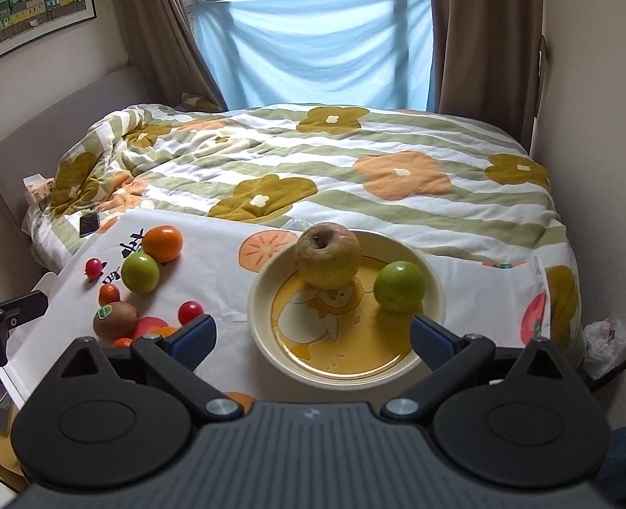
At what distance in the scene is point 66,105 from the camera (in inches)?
40.21

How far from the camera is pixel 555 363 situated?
0.063 m

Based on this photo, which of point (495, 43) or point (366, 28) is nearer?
point (495, 43)

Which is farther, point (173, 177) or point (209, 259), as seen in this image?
point (173, 177)

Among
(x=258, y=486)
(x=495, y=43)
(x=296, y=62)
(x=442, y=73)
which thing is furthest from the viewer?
(x=296, y=62)

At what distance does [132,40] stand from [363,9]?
136.8 centimetres

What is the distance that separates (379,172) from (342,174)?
0.364 feet

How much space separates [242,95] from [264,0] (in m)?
0.611

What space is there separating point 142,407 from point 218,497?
28 mm

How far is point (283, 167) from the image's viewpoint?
933mm

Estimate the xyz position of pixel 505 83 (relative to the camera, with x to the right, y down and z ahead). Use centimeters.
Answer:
(88.2, -76.8, 103.6)

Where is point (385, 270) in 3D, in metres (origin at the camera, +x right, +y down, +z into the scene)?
(0.074, 0.017, 0.309)

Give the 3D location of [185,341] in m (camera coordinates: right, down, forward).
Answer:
(-0.047, 0.032, 0.104)

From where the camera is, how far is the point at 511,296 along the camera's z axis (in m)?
0.312

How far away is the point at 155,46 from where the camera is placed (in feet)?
4.440

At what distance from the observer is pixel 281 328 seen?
1.060 feet

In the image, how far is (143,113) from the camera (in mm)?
1323

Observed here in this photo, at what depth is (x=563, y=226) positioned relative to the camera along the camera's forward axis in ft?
1.905

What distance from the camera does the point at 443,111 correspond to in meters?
1.263

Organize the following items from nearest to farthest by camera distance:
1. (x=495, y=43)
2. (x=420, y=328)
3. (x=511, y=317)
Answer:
(x=420, y=328), (x=511, y=317), (x=495, y=43)

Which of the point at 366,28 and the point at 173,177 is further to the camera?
the point at 366,28

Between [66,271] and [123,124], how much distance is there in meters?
0.964

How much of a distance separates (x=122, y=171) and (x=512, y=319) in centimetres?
131.2
